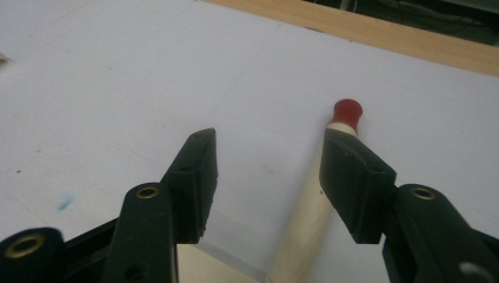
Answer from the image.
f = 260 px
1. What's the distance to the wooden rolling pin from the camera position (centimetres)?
14.7 centimetres
